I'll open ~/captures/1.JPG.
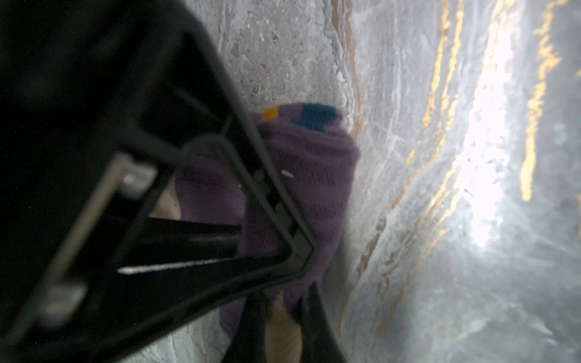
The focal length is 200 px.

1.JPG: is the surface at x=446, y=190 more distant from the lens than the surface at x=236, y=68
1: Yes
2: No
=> 2
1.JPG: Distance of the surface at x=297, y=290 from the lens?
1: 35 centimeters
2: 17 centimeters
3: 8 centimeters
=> 3
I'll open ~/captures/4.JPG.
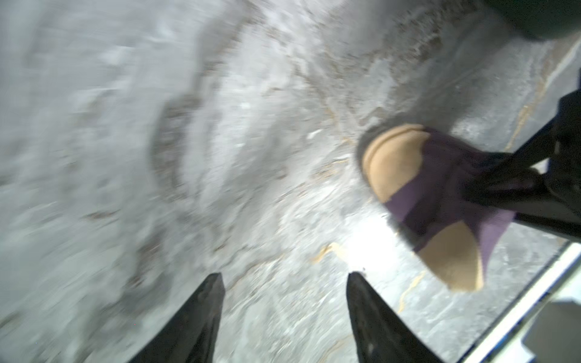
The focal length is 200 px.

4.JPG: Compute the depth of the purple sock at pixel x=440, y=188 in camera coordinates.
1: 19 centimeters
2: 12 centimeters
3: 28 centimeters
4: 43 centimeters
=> 1
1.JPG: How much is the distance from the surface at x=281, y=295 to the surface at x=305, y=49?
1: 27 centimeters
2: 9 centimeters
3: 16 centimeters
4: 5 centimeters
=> 2
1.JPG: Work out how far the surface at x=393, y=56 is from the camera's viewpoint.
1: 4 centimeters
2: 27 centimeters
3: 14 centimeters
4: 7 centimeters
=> 4
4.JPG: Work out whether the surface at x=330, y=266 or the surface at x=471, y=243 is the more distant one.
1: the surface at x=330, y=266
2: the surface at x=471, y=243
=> 1
